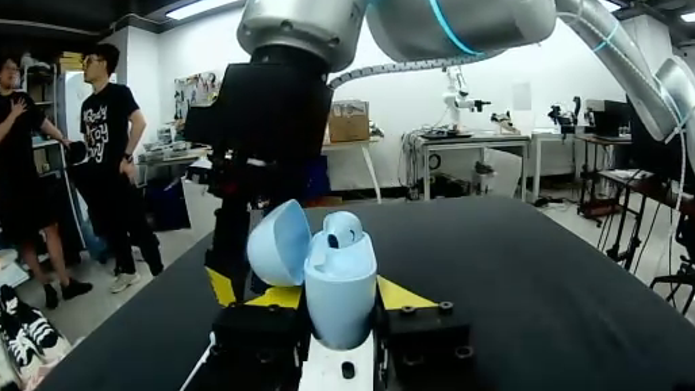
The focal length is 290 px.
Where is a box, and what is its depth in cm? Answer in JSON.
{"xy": [348, 115], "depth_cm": 238.7}
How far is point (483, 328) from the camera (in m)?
0.232
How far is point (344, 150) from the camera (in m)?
3.057
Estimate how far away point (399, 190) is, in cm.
311.9
